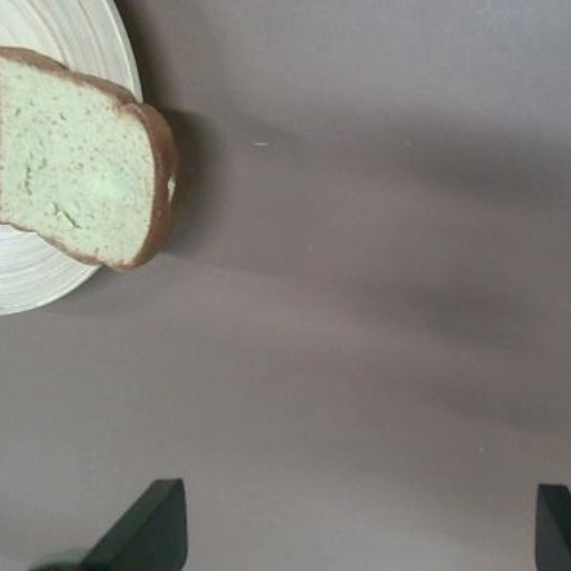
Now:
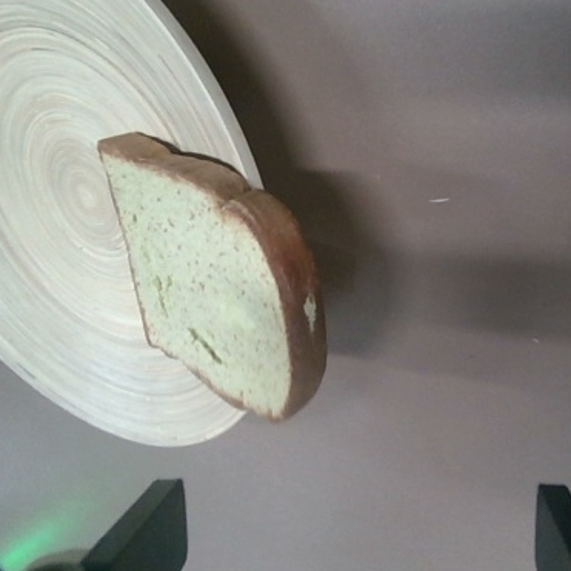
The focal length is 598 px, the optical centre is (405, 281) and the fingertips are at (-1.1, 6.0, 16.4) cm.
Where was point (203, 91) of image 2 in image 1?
[114, 29]
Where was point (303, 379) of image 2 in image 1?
[156, 235]
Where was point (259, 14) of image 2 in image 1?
out of view
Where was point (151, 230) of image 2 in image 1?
[37, 121]
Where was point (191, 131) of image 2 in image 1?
[86, 57]
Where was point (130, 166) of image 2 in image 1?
[30, 70]
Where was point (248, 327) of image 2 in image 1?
[117, 196]
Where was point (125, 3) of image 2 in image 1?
out of view
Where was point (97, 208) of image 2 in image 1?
out of view
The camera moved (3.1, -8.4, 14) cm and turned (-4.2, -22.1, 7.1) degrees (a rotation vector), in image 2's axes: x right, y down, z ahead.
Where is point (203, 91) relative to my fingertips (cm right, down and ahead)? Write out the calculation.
Same point in image 1: (114, 29)
Lens distortion: small
With the camera's turn undone = (114, 29) rotated by (4.2, 22.1, -7.1) degrees = (332, 28)
Disparity in x = 332 - 203 = 129 px
Pixels from centre = 332 - 405 = -73 px
Depth = (focal length * move right - pixels from centre * move ahead) / disparity = (598 * 3.1 - (-73) * 14) / 129 = (1853.8 - (-1022)) / 129 = 2875.8 / 129 = 22.3 cm
Right of the camera = (x - centre x) * depth / focal length = (203 - 405) * 22.3 / 598 = -7.5 cm
Down from the camera = (y - centre y) * depth / focal length = (91 - 281) * 22.3 / 598 = -7.1 cm
From the fingertips = (right, down, depth) - fingertips = (-7.5, -7.1, 22.3) - (-1.1, 6.0, 16.4) = (-6.4, -13.1, 5.9) cm
Between the fingers? no
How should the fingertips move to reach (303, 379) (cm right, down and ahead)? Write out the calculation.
Same point in image 1: (156, 235)
Lens distortion: small
With the camera's turn undone = (156, 235) rotated by (4.2, 22.1, -7.1) degrees = (392, 211)
Disparity in y = 211 - 379 = -168 px
Pixels from centre = 211 - 281 = -70 px
Depth = (focal length * move down - pixels from centre * move ahead) / disparity = (598 * (-8.4) - (-70) * 14) / (-168) = (-5023.2 - (-980)) / (-168) = -4043.2 / (-168) = 24.1 cm
Right of the camera = (x - centre x) * depth / focal length = (303 - 405) * 24.1 / 598 = -4.1 cm
Down from the camera = (y - centre y) * depth / focal length = (379 - 281) * 24.1 / 598 = 3.9 cm
From the fingertips = (right, down, depth) - fingertips = (-4.1, 3.9, 24.1) - (-1.1, 6.0, 16.4) = (-3.0, -2.1, 7.7) cm
Between the fingers? no
